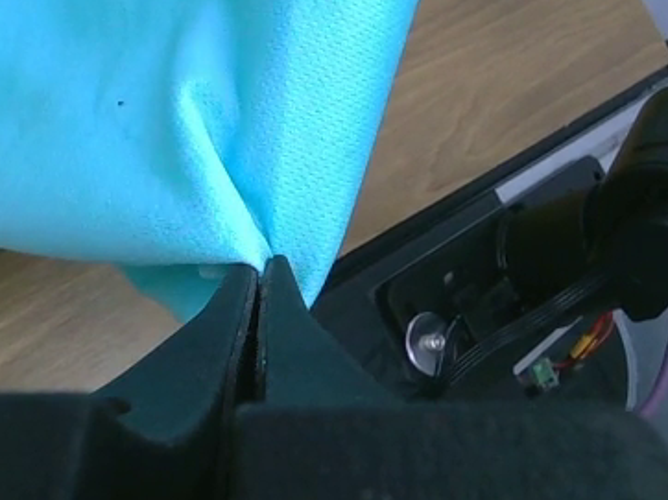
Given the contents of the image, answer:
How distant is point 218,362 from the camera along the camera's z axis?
3.58 inches

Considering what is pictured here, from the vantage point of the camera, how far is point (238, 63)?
6.03 inches

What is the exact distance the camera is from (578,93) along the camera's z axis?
1.576 feet

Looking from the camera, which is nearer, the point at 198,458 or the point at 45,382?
the point at 198,458

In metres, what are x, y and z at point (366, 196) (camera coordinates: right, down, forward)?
(0.016, -0.027, 0.359)

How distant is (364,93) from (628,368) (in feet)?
1.134

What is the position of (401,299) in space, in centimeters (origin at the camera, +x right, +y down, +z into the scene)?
(3.1, 2.3, 34.7)

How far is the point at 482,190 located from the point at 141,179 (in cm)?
28.4

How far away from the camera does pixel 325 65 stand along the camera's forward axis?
148mm

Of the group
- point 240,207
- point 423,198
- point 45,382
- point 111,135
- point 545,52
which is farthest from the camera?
point 545,52

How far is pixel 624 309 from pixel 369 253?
0.116 metres

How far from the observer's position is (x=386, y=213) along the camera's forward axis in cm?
36.4

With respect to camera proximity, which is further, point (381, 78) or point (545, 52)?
point (545, 52)

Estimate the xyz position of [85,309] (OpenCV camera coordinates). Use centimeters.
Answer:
(-9.4, 2.2, 27.1)

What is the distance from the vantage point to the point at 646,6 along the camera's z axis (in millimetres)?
559

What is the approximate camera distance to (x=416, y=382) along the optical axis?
34.6cm

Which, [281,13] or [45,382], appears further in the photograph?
[45,382]

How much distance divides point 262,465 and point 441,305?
1.092 ft

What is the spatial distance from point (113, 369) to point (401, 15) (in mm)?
180

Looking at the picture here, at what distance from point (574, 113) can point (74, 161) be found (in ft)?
1.245

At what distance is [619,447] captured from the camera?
0.033 meters

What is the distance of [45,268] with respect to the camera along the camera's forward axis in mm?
266

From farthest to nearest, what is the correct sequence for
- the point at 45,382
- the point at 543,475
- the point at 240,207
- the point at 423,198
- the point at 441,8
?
the point at 441,8 > the point at 423,198 > the point at 45,382 > the point at 240,207 > the point at 543,475
